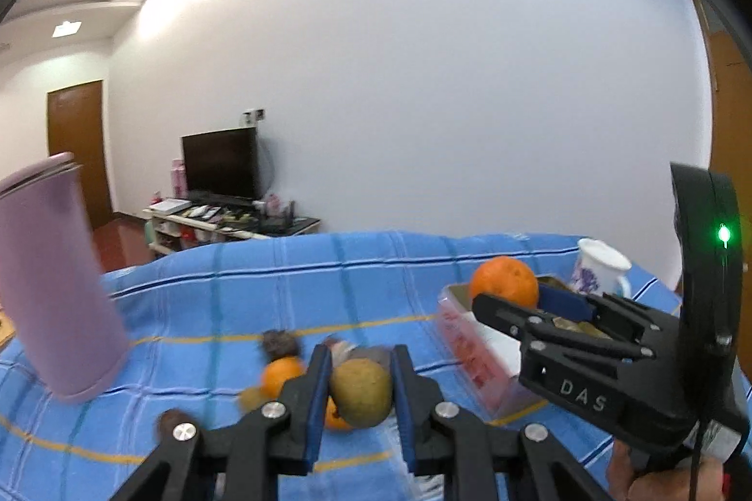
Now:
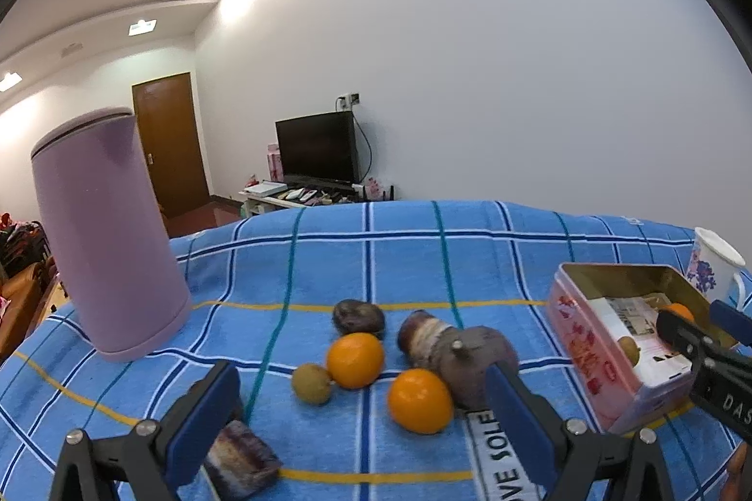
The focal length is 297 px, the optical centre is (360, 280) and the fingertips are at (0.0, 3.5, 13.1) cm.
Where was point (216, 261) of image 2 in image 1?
[148, 298]
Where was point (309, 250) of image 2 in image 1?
[232, 285]
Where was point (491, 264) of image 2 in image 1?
[387, 288]
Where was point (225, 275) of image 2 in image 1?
[159, 312]
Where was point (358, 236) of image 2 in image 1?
[274, 271]
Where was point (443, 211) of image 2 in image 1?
[345, 243]
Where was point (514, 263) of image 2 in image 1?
[407, 286]
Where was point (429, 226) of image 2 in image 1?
[334, 259]
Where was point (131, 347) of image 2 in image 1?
[88, 387]
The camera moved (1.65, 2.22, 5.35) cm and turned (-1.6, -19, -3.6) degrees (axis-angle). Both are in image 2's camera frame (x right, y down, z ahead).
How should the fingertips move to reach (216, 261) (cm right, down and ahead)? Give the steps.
In image 1: (148, 298)
Lens distortion: too large to triangulate
Depth ≈ 32.6 cm
Right of the camera ≈ -17.4 cm
Down from the camera ≈ -2.2 cm
From the fingertips = (right, down, depth) - fingertips = (-17.4, -2.2, 32.6) - (0.0, 3.5, 13.1) = (-17.4, -5.7, 19.5) cm
Would closing now pinch that exact spot? no
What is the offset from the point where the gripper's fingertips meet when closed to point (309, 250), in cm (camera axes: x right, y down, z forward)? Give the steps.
In image 1: (232, 285)
Lens distortion: too large to triangulate
Depth ≈ 30.6 cm
Right of the camera = (x - centre x) · depth / focal length = (309 - 360) · 30.6 / 297 = -5.3 cm
Down from the camera = (y - centre y) · depth / focal length = (250 - 280) · 30.6 / 297 = -3.1 cm
From the fingertips = (right, down, depth) - fingertips = (-5.3, -3.1, 30.6) - (0.0, 3.5, 13.1) = (-5.3, -6.6, 17.5) cm
Would closing now pinch that exact spot? no
